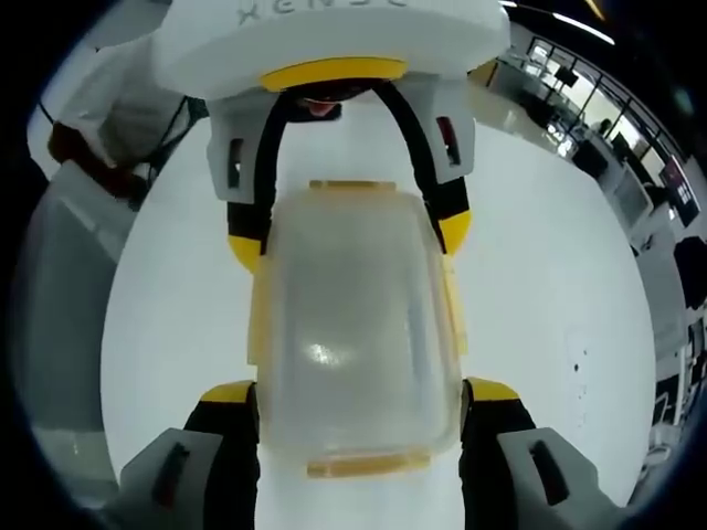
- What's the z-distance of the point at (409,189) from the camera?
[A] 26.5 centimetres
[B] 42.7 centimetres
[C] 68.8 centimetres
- [A] 26.5 centimetres
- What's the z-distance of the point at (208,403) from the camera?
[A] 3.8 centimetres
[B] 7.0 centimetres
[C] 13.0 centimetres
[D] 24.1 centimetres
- [B] 7.0 centimetres
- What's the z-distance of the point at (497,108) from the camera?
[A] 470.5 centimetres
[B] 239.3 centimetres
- [B] 239.3 centimetres
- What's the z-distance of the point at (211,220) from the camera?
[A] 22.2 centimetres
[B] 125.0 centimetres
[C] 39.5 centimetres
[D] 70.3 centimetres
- [A] 22.2 centimetres
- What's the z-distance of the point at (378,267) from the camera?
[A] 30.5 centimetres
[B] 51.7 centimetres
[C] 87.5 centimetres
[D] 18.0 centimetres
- [D] 18.0 centimetres
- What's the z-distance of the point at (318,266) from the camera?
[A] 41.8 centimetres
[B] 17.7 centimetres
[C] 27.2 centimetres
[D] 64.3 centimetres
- [B] 17.7 centimetres
